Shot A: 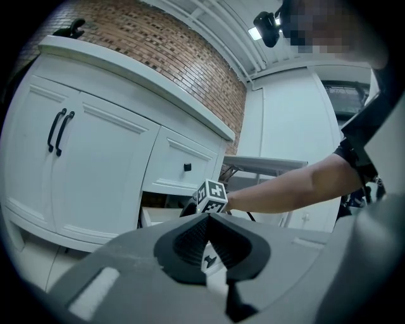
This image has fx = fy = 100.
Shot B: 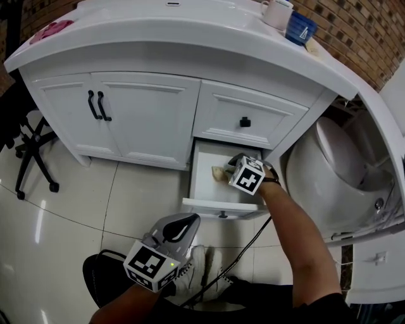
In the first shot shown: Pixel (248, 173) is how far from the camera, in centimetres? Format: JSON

{"result_cm": 111.2}

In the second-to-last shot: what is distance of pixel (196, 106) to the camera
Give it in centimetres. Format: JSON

{"result_cm": 32.8}

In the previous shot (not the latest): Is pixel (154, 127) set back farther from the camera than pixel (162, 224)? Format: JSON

{"result": true}

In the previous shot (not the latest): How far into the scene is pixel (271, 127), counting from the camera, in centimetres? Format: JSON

{"result_cm": 104.4}

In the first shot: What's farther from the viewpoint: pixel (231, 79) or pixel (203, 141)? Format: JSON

{"result": "pixel (231, 79)"}

